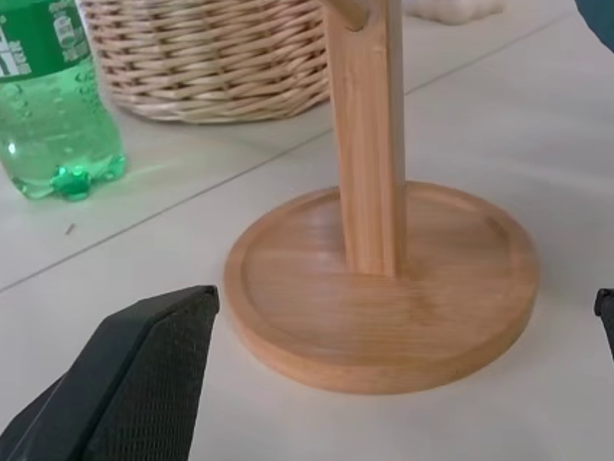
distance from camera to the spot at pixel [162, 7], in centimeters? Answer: around 35.3 centimeters
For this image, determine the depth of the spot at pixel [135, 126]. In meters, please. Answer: around 0.412 meters
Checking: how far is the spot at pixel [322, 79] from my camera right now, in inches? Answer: around 15.7 inches
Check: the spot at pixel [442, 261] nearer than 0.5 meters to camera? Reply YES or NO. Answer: YES
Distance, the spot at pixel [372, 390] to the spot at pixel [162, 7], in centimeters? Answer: around 26.8 centimeters
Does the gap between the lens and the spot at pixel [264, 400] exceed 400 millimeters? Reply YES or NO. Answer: NO
